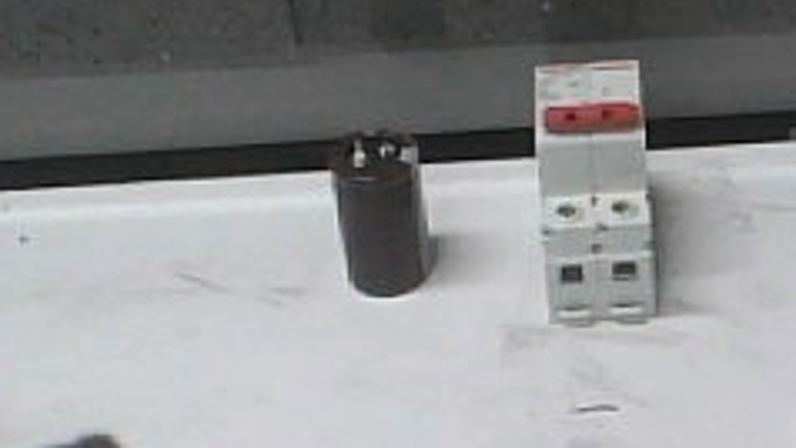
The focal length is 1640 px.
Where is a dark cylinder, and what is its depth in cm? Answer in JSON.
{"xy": [376, 172], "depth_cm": 53.6}
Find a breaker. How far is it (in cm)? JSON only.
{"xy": [590, 115], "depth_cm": 51.9}
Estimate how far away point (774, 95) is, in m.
0.622
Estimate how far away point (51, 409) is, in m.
0.526
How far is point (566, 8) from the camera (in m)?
0.582
